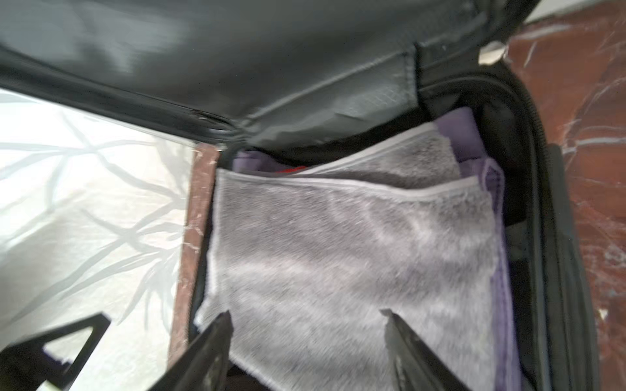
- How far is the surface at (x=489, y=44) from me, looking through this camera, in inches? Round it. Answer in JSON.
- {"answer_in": 6}
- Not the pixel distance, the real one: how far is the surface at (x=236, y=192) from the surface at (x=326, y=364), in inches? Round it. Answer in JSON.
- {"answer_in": 8}
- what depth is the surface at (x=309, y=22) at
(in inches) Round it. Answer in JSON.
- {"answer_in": 6}
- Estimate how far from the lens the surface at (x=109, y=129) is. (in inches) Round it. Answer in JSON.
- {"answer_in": 23}
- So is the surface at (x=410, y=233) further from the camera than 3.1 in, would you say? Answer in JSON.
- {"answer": true}
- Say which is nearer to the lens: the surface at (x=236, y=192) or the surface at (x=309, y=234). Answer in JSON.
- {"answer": "surface at (x=309, y=234)"}
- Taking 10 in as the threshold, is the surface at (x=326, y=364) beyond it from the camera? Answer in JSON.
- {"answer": false}
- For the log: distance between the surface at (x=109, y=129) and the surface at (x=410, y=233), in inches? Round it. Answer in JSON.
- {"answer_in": 30}
